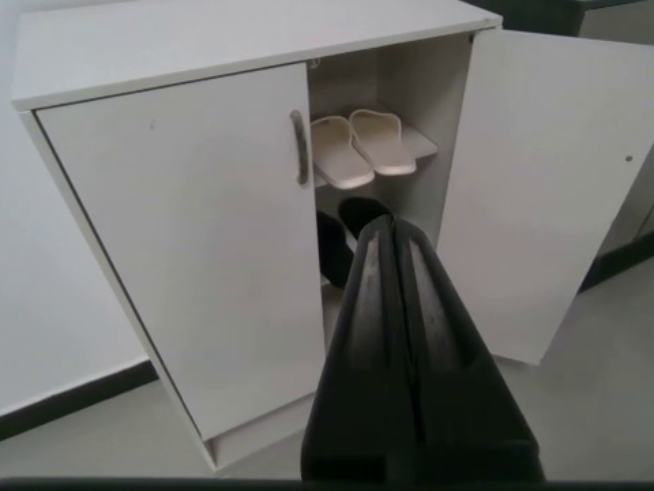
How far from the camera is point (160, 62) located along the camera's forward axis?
0.416 m

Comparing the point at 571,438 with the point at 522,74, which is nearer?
the point at 522,74

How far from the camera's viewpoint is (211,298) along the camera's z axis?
23.13 inches

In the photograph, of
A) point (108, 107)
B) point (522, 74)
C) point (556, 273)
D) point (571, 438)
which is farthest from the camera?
point (571, 438)

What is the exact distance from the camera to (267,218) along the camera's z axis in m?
0.548

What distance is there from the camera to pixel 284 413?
0.951 m

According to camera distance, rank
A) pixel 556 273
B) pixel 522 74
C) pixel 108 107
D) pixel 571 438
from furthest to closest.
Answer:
pixel 571 438 > pixel 556 273 > pixel 522 74 > pixel 108 107

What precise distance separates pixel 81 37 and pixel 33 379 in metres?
0.757

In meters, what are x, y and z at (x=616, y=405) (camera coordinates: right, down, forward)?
(0.676, 0.374, 0.987)

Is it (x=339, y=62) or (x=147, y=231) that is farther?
(x=339, y=62)

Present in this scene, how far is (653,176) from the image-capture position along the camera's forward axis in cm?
94.2

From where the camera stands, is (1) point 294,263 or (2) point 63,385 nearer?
(1) point 294,263

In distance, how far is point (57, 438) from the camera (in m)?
0.979

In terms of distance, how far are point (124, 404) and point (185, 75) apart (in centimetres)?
86.9

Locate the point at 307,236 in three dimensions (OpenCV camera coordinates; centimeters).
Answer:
(-2.6, -1.1, 59.7)

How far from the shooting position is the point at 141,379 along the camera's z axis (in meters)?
1.045

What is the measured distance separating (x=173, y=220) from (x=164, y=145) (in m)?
0.088

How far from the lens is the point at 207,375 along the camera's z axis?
682mm

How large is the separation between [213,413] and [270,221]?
0.386 m

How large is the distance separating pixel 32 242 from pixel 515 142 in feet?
2.522

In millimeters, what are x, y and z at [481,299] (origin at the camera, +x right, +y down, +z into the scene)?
(290, 101, 817)

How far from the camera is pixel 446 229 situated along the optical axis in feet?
2.409

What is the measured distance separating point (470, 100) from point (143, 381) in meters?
0.924
